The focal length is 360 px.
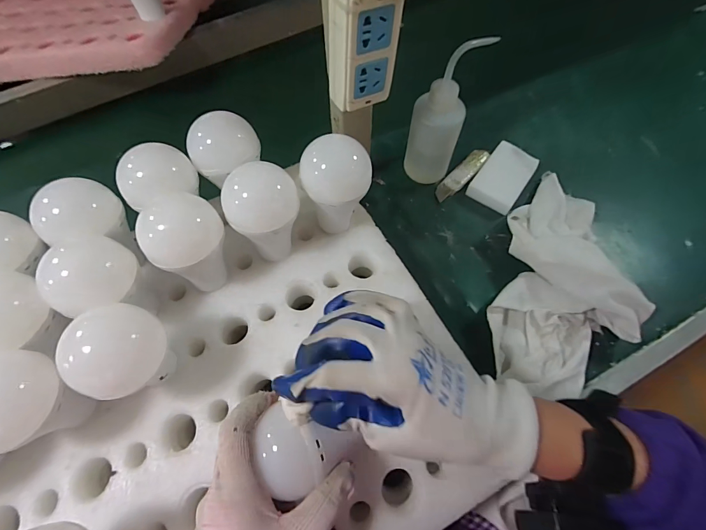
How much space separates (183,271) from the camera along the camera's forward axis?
0.32 metres

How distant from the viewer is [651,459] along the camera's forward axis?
0.23m

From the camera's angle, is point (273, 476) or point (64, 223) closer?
point (273, 476)

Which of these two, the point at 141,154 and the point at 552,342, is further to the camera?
the point at 552,342

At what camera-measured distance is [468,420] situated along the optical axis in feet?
0.69

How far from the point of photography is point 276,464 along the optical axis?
0.24m

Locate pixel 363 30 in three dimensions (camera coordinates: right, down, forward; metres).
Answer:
(0.008, -0.186, 0.287)

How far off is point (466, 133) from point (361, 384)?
46.5 cm

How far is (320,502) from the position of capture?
23.2 centimetres

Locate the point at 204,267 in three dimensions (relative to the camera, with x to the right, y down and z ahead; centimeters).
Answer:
(-13.6, 0.2, 33.2)

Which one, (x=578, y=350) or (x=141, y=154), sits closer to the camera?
(x=141, y=154)

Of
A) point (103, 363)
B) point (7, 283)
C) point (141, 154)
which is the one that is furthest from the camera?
point (141, 154)

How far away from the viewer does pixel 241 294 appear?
1.184 feet

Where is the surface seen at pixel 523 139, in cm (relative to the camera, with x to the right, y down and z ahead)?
(25.5, -18.7, 54.2)

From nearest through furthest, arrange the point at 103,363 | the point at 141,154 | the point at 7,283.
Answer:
the point at 103,363
the point at 7,283
the point at 141,154

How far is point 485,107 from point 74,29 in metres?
0.64

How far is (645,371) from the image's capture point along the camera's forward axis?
0.39 metres

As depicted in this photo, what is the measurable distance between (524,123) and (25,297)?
63.9cm

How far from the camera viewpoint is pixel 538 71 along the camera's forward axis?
66.7 centimetres

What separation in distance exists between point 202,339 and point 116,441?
0.10m

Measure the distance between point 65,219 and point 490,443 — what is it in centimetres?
36.3

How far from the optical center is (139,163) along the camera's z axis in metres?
0.32

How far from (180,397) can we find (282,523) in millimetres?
148
